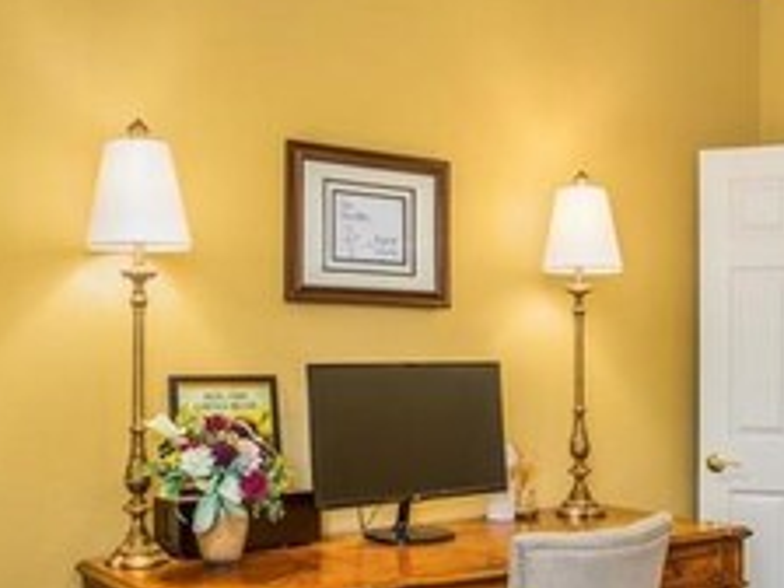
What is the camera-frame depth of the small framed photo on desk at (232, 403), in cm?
298.8
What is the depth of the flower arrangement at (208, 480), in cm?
259.8
